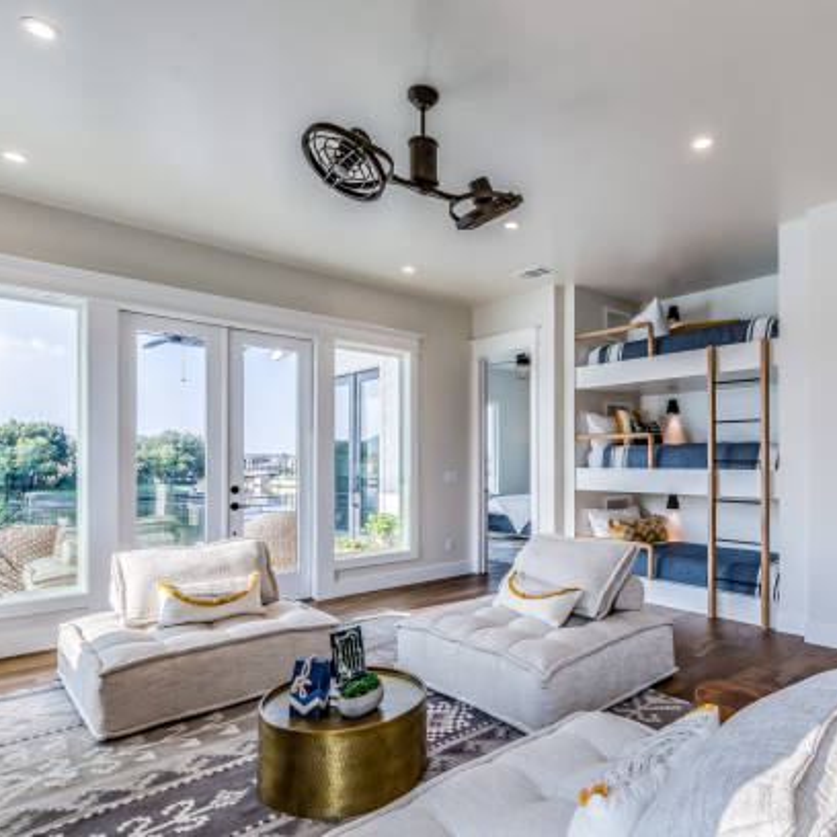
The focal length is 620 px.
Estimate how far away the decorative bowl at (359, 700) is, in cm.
214.3
